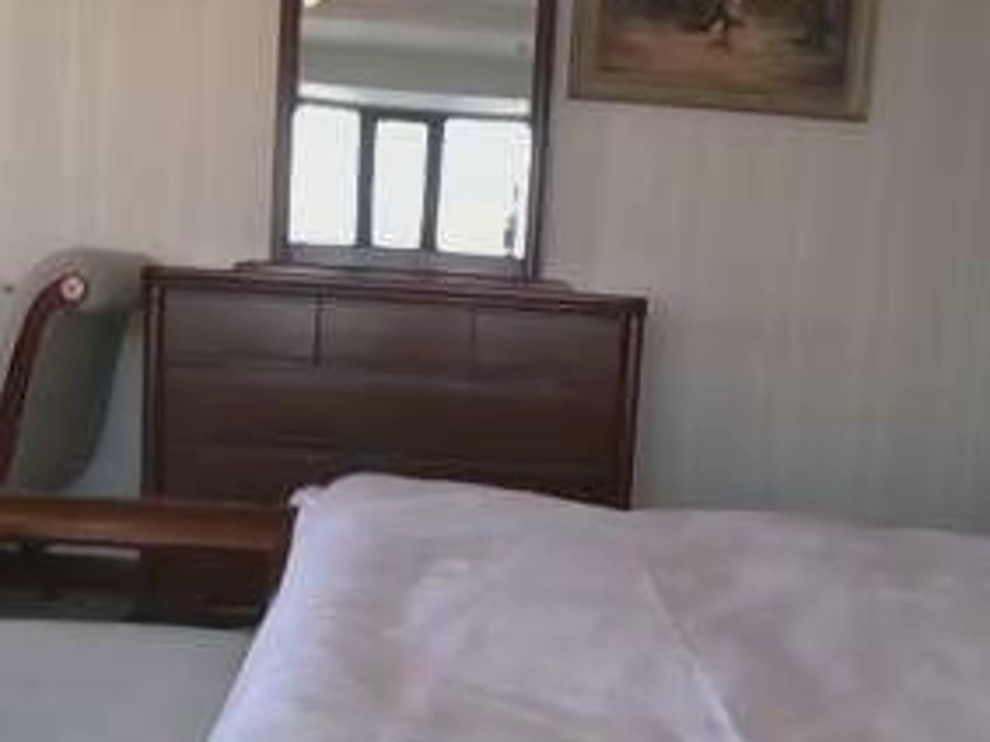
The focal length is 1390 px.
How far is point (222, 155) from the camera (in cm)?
354.9
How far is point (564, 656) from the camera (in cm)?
100.9
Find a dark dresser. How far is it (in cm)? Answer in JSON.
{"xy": [292, 379], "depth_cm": 317.2}
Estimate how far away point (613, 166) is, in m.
3.64
